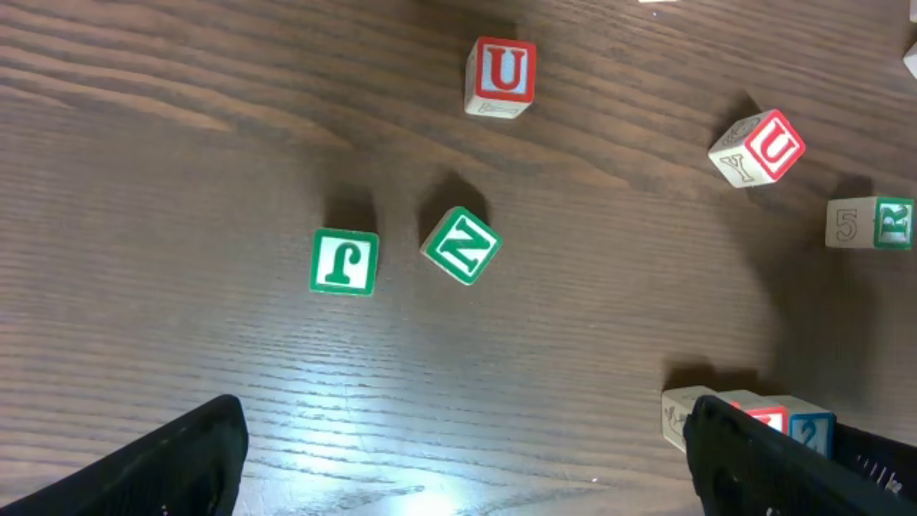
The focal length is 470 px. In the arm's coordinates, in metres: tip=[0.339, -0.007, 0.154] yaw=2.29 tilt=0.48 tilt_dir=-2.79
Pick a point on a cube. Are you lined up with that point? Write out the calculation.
Cube: at (346, 250)
Spot straight below the gripper: (404, 316)
Offset right in the picture ~ -0.029 m
Offset up in the picture ~ 0.036 m
Picture right, in the arm's axes = (cos(yaw), sin(yaw)) = (cos(2.29), sin(2.29)) = (-0.659, 0.752)
Picture up, in the arm's axes = (-sin(yaw), cos(yaw)) = (-0.752, -0.659)
Move = offset right * picture right + offset up * picture up = -0.029 * (-0.659, 0.752) + 0.036 * (-0.752, -0.659) = (-0.008, -0.046) m
New position = tip + move = (0.339, -0.007) + (-0.008, -0.046) = (0.331, -0.053) m
Length of the move = sqrt((-0.008)**2 + (-0.046)**2) = 0.047 m
Lined up (within 0.02 m)? 0.047 >= 0.02, so no
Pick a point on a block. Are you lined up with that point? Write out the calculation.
Block: at (760, 148)
Spot straight below the gripper: (404, 316)
Offset right in the picture ~ 0.191 m
Offset up in the picture ~ 0.095 m
Picture right, in the arm's axes = (cos(yaw), sin(yaw)) = (cos(2.29), sin(2.29)) = (-0.659, 0.752)
Picture up, in the arm's axes = (-sin(yaw), cos(yaw)) = (-0.752, -0.659)
Move = offset right * picture right + offset up * picture up = 0.191 * (-0.659, 0.752) + 0.095 * (-0.752, -0.659) = (-0.197, 0.081) m
New position = tip + move = (0.339, -0.007) + (-0.197, 0.081) = (0.142, 0.074) m
Length of the move = sqrt((-0.197)**2 + 0.081**2) = 0.213 m
Lined up (within 0.02 m)? 0.213 >= 0.02, so no
